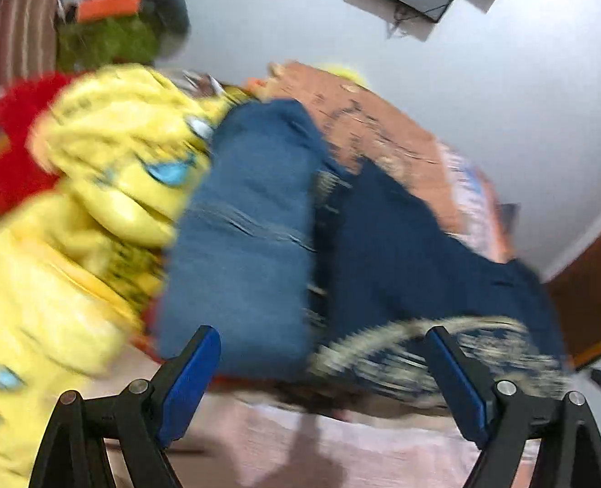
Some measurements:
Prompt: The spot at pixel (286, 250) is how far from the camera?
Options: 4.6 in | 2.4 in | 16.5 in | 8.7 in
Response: 8.7 in

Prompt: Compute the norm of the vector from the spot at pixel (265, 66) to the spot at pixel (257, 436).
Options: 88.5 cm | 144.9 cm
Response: 144.9 cm

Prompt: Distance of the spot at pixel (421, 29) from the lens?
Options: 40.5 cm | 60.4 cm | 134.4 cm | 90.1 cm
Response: 90.1 cm

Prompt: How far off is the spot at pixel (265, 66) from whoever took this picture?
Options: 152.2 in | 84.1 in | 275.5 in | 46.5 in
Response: 46.5 in

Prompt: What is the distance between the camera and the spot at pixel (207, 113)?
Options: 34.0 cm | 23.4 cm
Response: 34.0 cm

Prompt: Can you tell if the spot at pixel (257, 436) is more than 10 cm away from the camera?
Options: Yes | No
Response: Yes

